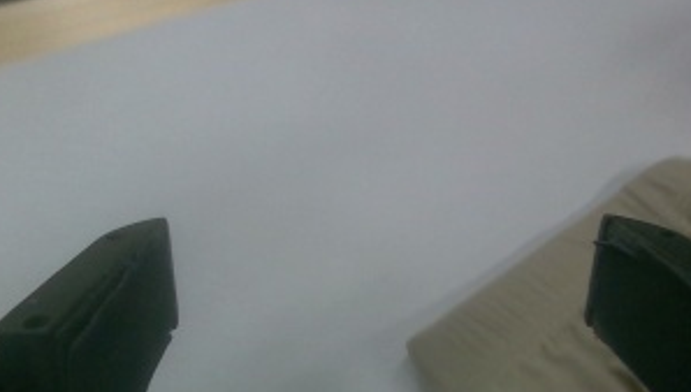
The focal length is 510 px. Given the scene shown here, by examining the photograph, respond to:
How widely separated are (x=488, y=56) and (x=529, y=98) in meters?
0.04

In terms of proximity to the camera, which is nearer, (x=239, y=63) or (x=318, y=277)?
(x=318, y=277)

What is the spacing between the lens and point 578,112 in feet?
0.85

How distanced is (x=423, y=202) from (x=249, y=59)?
0.12 metres

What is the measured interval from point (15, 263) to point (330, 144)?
0.13m

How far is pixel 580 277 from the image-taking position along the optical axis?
191 mm

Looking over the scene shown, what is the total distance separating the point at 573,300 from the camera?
184mm

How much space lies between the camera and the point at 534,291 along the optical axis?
18.5 centimetres

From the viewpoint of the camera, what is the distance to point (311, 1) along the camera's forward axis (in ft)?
1.02

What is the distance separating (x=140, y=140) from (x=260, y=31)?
10.2 cm

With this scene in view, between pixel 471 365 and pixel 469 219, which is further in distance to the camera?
pixel 469 219

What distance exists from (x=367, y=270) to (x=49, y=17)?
0.27 metres

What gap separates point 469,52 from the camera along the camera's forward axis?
28.8cm

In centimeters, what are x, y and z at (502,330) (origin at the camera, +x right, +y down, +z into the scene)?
(5.4, 4.7, 17.4)

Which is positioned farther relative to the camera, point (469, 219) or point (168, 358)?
point (469, 219)

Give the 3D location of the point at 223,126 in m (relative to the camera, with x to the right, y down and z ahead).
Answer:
(-0.056, -0.032, 0.230)

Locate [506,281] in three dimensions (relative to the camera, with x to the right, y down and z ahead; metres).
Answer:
(0.060, 0.032, 0.187)

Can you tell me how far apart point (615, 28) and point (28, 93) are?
334mm

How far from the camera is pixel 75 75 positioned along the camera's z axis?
24.5cm

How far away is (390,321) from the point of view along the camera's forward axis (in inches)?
6.82

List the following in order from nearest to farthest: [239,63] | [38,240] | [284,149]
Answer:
[38,240], [284,149], [239,63]

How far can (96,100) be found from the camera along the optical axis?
0.23m

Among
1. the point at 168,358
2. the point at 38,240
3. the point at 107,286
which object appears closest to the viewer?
the point at 107,286
